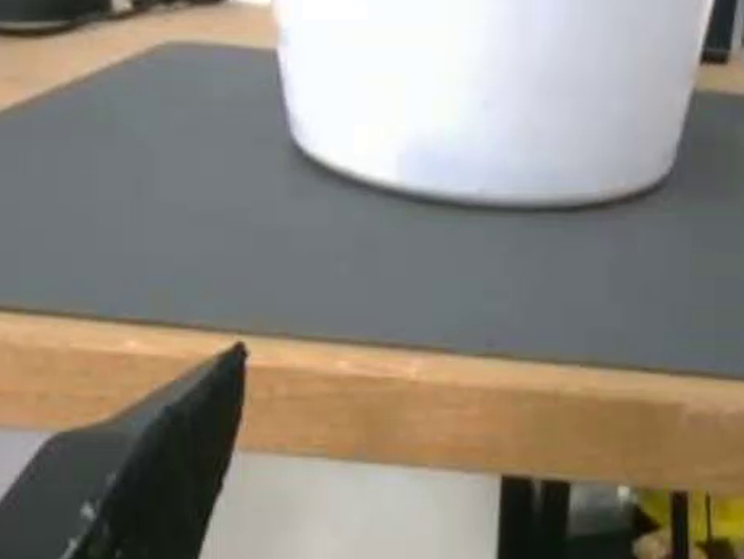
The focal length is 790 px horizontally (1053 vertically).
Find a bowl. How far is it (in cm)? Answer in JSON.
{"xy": [491, 41], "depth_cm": 29.3}
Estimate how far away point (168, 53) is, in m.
0.557
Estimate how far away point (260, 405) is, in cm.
23.1
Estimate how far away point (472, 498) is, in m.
1.056
